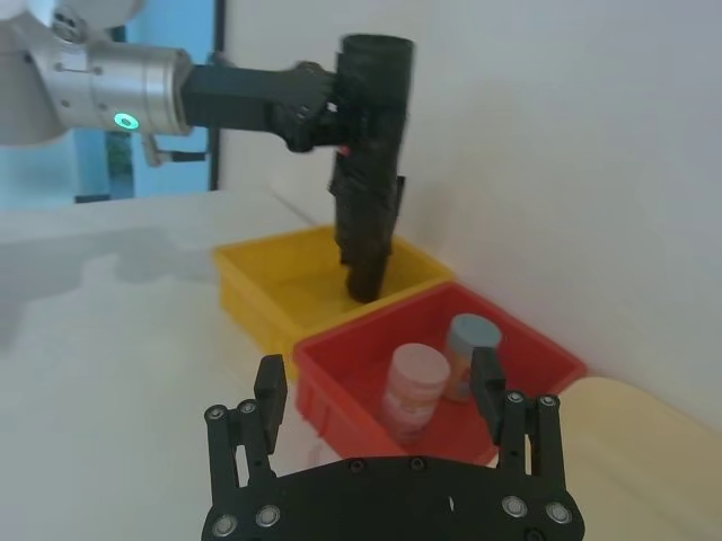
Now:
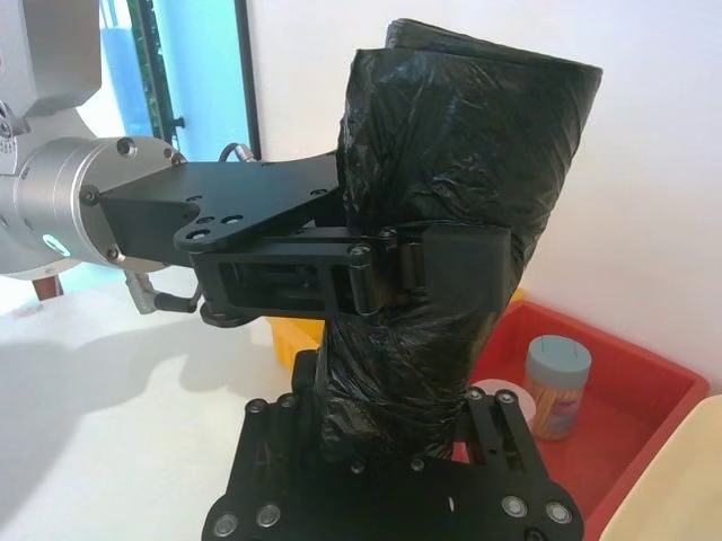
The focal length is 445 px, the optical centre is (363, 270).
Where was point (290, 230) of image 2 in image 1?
moved
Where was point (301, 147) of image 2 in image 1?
hidden
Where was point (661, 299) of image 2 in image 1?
[565, 296]
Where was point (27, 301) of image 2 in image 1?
out of view
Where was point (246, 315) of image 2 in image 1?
moved
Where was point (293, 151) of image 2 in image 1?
hidden
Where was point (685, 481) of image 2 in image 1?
hidden
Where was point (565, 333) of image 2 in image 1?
[484, 314]
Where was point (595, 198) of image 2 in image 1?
[528, 202]
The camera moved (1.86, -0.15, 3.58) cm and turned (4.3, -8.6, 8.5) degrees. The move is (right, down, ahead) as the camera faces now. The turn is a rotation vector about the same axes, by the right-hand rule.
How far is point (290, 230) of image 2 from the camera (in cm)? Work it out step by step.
In image 1: it moved, so can't triangulate
Estimated depth ≈ 12.0 cm
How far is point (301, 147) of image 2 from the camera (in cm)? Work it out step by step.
In image 1: hidden, so can't triangulate
Estimated depth ≈ 79.8 cm
